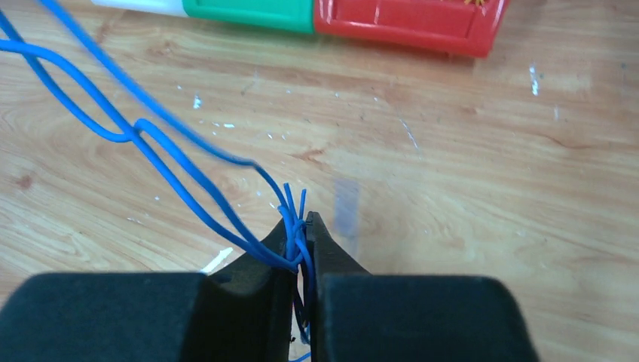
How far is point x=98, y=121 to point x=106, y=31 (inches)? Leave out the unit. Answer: 4.5
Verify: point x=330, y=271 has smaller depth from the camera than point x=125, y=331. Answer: no
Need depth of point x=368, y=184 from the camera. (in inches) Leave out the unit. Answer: 8.4
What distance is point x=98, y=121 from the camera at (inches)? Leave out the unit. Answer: 11.6
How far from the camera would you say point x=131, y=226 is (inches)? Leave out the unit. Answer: 9.6
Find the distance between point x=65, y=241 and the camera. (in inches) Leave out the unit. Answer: 10.0
